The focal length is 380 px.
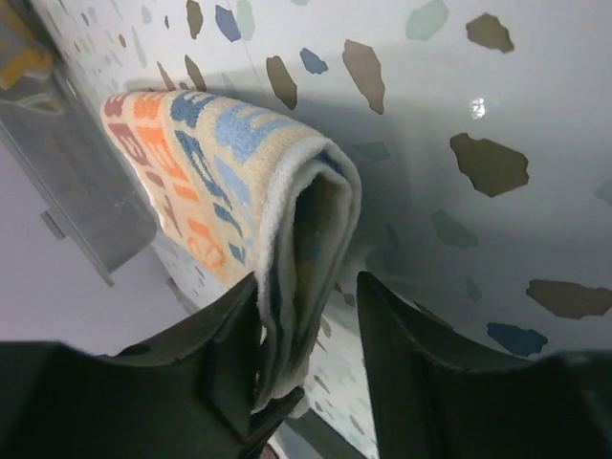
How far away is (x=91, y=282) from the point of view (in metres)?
0.71

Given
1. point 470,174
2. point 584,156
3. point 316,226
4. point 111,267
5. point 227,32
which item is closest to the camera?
point 584,156

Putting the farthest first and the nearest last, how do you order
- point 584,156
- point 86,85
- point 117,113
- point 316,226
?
point 86,85 → point 117,113 → point 316,226 → point 584,156

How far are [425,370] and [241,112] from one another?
0.343ft

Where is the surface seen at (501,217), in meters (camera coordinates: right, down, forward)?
(0.047, -0.004, 0.094)

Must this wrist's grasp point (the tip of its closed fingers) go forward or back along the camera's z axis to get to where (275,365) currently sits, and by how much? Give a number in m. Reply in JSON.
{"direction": "back", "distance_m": 0.022}

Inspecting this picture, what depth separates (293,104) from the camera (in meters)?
0.14

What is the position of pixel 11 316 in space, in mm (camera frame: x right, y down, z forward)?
(-525, 140, 647)

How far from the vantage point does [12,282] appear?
0.64 meters

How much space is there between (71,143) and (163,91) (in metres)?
0.28

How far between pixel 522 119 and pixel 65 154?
48.0 cm

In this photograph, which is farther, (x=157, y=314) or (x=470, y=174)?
(x=157, y=314)

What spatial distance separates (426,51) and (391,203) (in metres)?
0.05

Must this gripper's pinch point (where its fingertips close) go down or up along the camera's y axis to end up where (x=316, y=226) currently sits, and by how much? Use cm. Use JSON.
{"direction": "up", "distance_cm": 2.1}

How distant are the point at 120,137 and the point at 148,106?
0.245 ft

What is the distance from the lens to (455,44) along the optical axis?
7.9 cm

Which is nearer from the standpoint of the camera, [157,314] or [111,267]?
[111,267]

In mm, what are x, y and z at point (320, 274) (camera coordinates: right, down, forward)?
(2, 13, 122)

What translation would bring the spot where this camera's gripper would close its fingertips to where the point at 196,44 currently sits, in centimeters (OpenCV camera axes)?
(-5.0, -10.2, 1.6)

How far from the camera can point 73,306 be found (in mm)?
698

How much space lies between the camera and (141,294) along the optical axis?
76.4 cm

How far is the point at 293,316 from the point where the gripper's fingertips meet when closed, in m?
0.03

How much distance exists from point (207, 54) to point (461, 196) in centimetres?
12.6

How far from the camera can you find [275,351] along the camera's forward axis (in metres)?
0.13

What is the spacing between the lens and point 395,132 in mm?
105

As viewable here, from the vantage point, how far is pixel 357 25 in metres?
0.10
